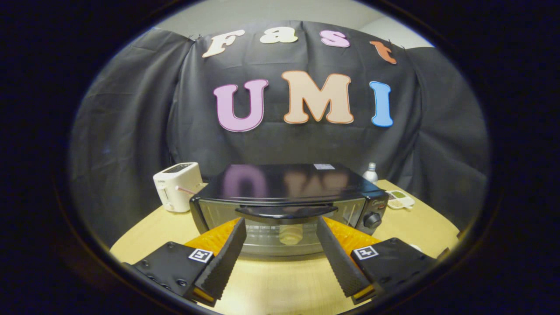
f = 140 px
[request] Distance between the black toaster oven at <288, 183> and the small bottle at <371, 171> please
Say it as you would aloud.
[reply] thirty-six centimetres
[request] Distance between the spot at <368, 140> and the spot at <232, 155> please
Say it as you would aloud.
[reply] seventy-one centimetres
[request] Distance between the small white dish at <399, 199> and the white pop-up toaster at <177, 186> please
Say it as you would aloud.
[reply] seventy-eight centimetres
[request] Distance between the round knob at <372, 219> and the spot at <214, 143> please
Say it as you would aloud.
[reply] seventy-five centimetres
[request] Distance between the dark curved handle at <287, 211> and the spot at <288, 129> please
Say it as you would aloud.
[reply] fifty-four centimetres
[request] Distance between the spot at <286, 159> and the spot at <337, 89> please
Say it as you would aloud.
[reply] forty-seven centimetres
